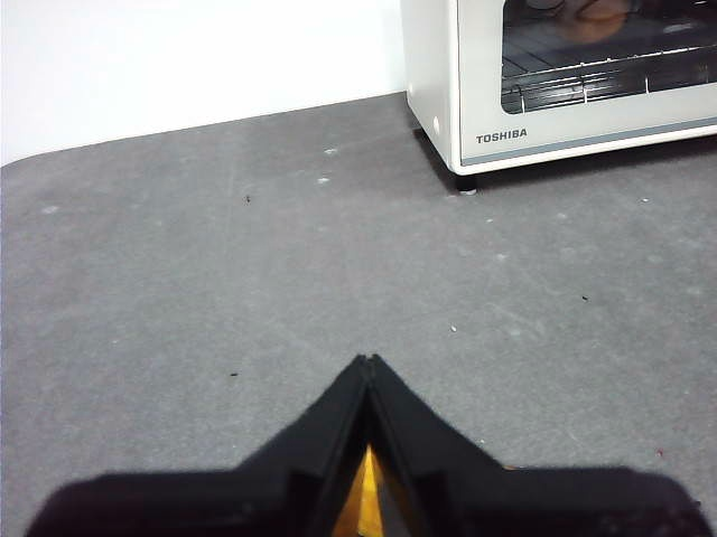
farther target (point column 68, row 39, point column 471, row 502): point column 68, row 39
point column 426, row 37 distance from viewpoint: 42.7cm
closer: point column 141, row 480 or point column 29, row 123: point column 141, row 480
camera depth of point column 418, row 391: 26.9cm
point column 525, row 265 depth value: 34.9cm
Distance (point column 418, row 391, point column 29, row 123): 68.4cm
